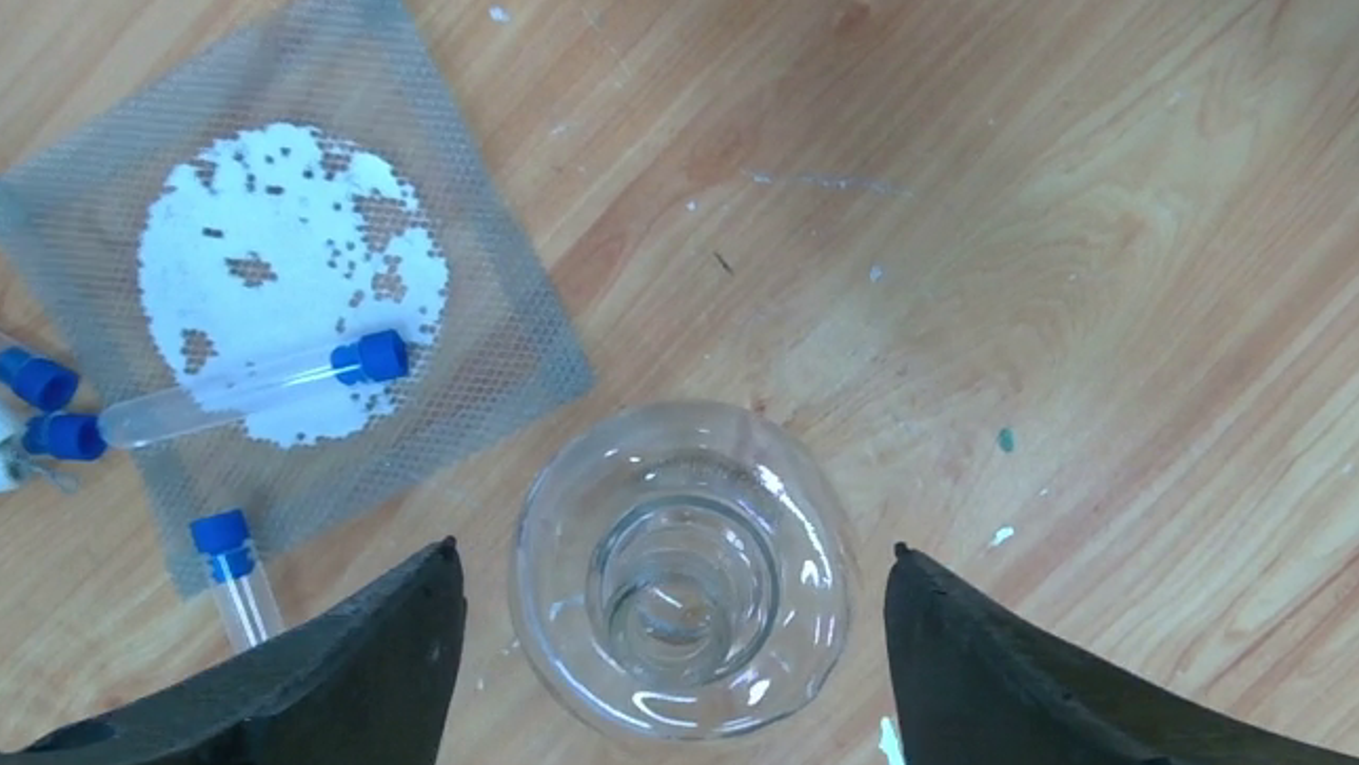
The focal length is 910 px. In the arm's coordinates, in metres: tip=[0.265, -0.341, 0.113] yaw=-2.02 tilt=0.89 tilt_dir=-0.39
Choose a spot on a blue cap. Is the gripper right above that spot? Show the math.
Blue cap: pixel (373, 357)
Going straight down, the gripper lands at: (698, 524)
Gap right in the image ≈ -0.083 m
Gap up in the image ≈ 0.042 m
Image right, in the arm's axes = (cos(yaw), sin(yaw)) = (cos(-2.02), sin(-2.02)) = (-0.434, -0.901)
Image up, in the arm's axes = (-sin(yaw), cos(yaw)) = (0.901, -0.434)
Move = gap right × image right + gap up × image up = -0.083 × (-0.434, -0.901) + 0.042 × (0.901, -0.434) = (0.074, 0.057) m
Goal = tip + move = (0.265, -0.341) + (0.074, 0.057) = (0.339, -0.284) m
Distance to move = √(0.074² + 0.057²) = 0.093 m
Lined up (within 0.02 m)? 0.093 ≥ 0.02, so no
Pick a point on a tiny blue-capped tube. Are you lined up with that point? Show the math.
Tiny blue-capped tube: pixel (218, 534)
Going straight down, the gripper lands at: (698, 524)
Gap right in the image ≈ -0.120 m
Gap up in the image ≈ -0.004 m
Image right, in the arm's axes = (cos(yaw), sin(yaw)) = (cos(-2.02), sin(-2.02)) = (-0.434, -0.901)
Image up, in the arm's axes = (-sin(yaw), cos(yaw)) = (0.901, -0.434)
Move = gap right × image right + gap up × image up = -0.120 × (-0.434, -0.901) + (-0.004) × (0.901, -0.434) = (0.048, 0.110) m
Goal = tip + move = (0.265, -0.341) + (0.048, 0.110) = (0.313, -0.231) m
Distance to move = √(0.048² + 0.110²) = 0.120 m
Lined up (within 0.02 m)? 0.120 ≥ 0.02, so no
